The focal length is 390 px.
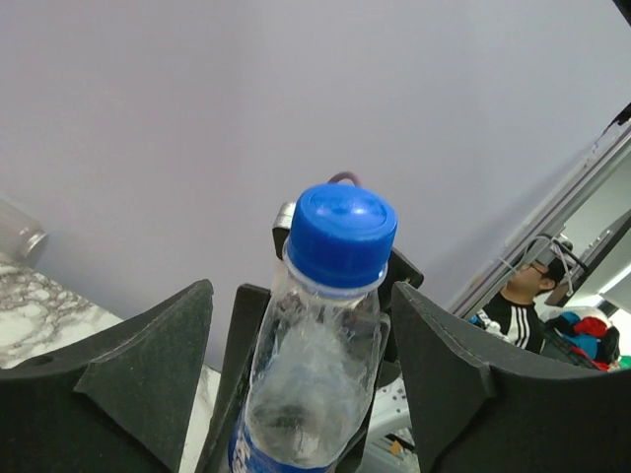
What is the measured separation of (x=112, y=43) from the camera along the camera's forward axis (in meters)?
0.584

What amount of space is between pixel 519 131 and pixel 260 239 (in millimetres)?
501

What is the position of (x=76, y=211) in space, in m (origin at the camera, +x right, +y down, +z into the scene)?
(-0.422, -0.052, 0.667)

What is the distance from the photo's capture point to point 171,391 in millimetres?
109

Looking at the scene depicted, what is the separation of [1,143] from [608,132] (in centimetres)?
104.2

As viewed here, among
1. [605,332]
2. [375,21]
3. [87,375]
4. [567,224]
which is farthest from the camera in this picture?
[605,332]

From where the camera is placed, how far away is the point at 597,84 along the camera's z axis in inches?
25.97

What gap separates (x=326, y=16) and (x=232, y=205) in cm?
34.2

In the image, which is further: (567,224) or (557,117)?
(567,224)

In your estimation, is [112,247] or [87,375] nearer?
[87,375]

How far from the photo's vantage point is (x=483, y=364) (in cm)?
7.2

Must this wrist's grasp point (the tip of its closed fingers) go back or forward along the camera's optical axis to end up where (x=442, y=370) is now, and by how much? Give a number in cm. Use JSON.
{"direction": "back", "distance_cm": 5.9}

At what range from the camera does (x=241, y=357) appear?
0.778ft

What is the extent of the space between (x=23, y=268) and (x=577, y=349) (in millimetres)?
2628

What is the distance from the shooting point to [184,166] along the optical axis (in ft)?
2.156

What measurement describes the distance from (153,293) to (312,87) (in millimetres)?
475

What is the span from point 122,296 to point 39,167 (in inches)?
10.33

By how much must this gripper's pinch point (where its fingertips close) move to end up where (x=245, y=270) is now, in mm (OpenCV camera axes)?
(-131, 37, 586)

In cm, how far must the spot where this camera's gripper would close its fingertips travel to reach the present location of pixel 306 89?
54.6

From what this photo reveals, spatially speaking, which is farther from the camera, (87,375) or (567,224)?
(567,224)

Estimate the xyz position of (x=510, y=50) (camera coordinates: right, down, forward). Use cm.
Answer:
(31.3, -31.2, 62.5)

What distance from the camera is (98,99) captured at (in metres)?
0.610

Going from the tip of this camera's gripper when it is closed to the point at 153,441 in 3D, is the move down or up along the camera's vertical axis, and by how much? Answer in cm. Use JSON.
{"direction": "down", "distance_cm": 3.2}

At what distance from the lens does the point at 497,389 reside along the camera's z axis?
6.3 cm

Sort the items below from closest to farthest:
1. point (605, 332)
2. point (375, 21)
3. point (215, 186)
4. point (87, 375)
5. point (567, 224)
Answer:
point (87, 375), point (375, 21), point (215, 186), point (567, 224), point (605, 332)

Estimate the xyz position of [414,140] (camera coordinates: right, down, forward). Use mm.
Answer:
(166, -175, 669)

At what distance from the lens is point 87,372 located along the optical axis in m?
0.070
